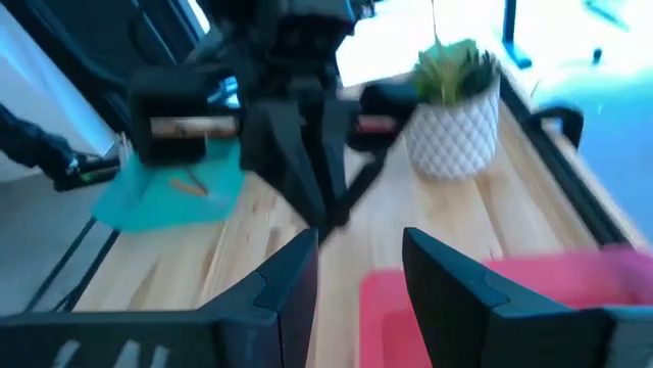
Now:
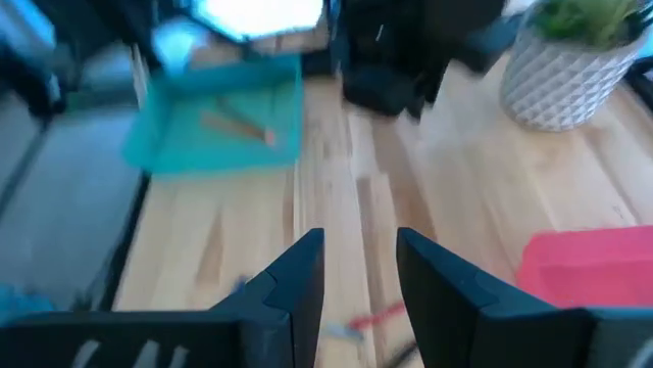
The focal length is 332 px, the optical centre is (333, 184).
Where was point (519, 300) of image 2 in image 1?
on the gripper
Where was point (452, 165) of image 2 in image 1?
[353, 215]
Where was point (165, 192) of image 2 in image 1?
[125, 244]
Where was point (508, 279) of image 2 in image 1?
[372, 319]
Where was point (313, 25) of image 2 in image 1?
hidden
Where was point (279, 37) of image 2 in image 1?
hidden
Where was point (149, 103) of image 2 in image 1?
[129, 171]
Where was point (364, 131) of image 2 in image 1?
hidden
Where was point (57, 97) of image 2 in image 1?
[72, 171]
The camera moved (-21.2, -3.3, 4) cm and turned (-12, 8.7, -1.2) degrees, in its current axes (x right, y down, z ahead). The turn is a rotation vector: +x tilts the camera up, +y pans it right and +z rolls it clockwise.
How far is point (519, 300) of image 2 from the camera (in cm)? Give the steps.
In image 1: it moves with the camera, so can't triangulate
Estimated depth ~ 6.3 cm
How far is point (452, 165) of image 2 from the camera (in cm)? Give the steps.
In image 1: (353, 215)
Lens distortion: small
Corrected for the turn = (353, 215) rotated by (12, -8.7, 1.2) degrees = (302, 145)
Shift in x = 302 - 452 = -150 px
Pixels from centre = 302 - 333 = -31 px
Depth = (focal length * move right - pixels from centre * move ahead) / shift = (332 * (-21.2) - (-31) * 4) / (-150) = (-7038.4 - (-124)) / (-150) = -6914.4 / (-150) = 46.1 cm
